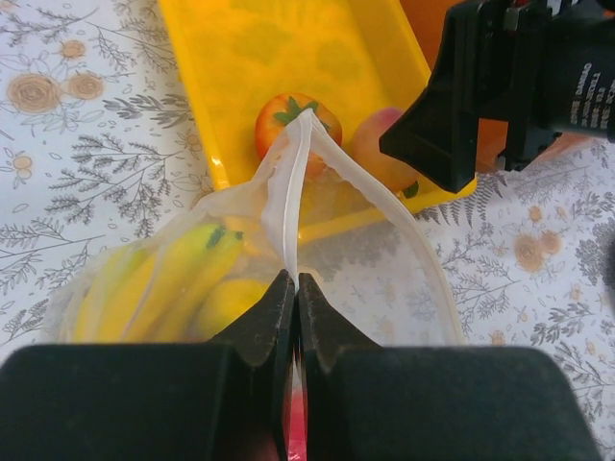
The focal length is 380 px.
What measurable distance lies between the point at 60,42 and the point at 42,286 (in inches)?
8.78

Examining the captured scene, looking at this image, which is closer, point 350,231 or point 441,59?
point 441,59

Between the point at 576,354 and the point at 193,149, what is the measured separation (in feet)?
1.554

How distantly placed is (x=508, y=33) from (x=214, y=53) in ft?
0.945

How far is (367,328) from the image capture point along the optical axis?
0.357 m

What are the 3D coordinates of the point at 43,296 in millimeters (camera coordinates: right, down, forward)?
(-196, 48, 285)

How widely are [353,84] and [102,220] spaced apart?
0.297m

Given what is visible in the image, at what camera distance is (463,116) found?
7.96 inches

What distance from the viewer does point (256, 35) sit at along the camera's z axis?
1.327 feet

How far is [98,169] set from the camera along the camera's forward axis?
0.321m

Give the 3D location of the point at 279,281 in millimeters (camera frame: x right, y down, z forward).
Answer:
(-7, 16, 127)

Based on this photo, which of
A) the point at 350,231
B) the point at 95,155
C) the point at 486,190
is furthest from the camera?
the point at 486,190

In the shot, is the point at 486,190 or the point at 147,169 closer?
the point at 147,169

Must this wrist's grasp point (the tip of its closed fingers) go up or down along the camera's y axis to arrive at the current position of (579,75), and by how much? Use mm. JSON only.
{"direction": "up", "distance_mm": 93}

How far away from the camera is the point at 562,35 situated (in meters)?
0.180

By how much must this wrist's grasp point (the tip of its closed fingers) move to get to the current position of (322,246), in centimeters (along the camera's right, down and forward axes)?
(2.3, -0.6, 21.6)

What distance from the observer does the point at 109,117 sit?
336 mm

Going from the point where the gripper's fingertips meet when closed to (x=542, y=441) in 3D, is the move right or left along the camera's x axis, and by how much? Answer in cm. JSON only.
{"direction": "right", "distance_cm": 2.0}

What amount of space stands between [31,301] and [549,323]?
0.511 metres

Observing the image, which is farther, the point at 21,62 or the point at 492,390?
the point at 21,62

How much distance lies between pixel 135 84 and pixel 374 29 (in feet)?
0.878

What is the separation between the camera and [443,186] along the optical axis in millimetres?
235

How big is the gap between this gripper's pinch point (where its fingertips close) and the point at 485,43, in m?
0.143

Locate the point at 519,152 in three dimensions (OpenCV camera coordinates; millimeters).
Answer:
(122, -45, 207)

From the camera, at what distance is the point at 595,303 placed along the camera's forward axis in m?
0.454

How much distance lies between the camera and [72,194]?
31.0 cm

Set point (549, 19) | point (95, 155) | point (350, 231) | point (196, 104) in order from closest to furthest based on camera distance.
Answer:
point (549, 19) < point (196, 104) < point (95, 155) < point (350, 231)
